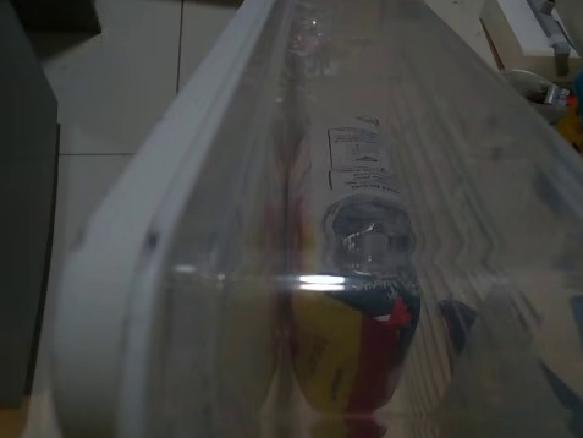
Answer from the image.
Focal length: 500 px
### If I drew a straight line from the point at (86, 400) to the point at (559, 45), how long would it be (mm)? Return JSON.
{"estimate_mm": 1100}

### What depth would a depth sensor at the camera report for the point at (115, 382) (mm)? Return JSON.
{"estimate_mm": 115}

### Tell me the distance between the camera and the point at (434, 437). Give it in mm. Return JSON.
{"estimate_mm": 185}

